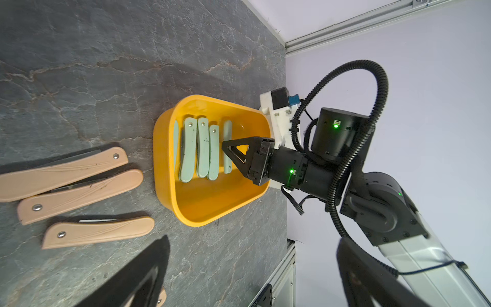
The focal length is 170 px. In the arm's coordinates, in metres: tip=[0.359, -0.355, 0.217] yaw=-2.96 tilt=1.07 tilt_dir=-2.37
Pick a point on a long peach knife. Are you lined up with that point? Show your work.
Long peach knife: at (92, 192)
Spot straight below the gripper: (109, 202)
Gap right in the image ~ -0.019 m
Gap up in the image ~ 0.015 m
Image right, in the arm's axes = (cos(yaw), sin(yaw)) = (cos(-2.96), sin(-2.96)) = (-0.984, -0.181)
Image up, in the arm's axes = (-sin(yaw), cos(yaw)) = (0.181, -0.984)
Move = gap right * image right + gap up * image up = -0.019 * (-0.984, -0.181) + 0.015 * (0.181, -0.984) = (0.021, -0.011) m
Goal = tip + move = (0.359, -0.355) + (0.021, -0.011) = (0.380, -0.366) m
Length of the move = sqrt(0.021**2 + (-0.011)**2) = 0.024 m
Lined up (within 0.02 m)? 0.024 >= 0.02, so no
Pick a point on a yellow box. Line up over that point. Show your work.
Yellow box: at (200, 200)
Spot straight below the gripper: (109, 202)
Gap right in the image ~ 0.118 m
Gap up in the image ~ -0.018 m
Image right, in the arm's axes = (cos(yaw), sin(yaw)) = (cos(-2.96), sin(-2.96)) = (-0.984, -0.181)
Image up, in the arm's axes = (-sin(yaw), cos(yaw)) = (0.181, -0.984)
Move = gap right * image right + gap up * image up = 0.118 * (-0.984, -0.181) + (-0.018) * (0.181, -0.984) = (-0.119, -0.004) m
Goal = tip + move = (0.359, -0.355) + (-0.119, -0.004) = (0.240, -0.359) m
Length of the move = sqrt((-0.119)**2 + (-0.004)**2) = 0.119 m
Lined up already (within 0.02 m)? 0.119 >= 0.02, so no
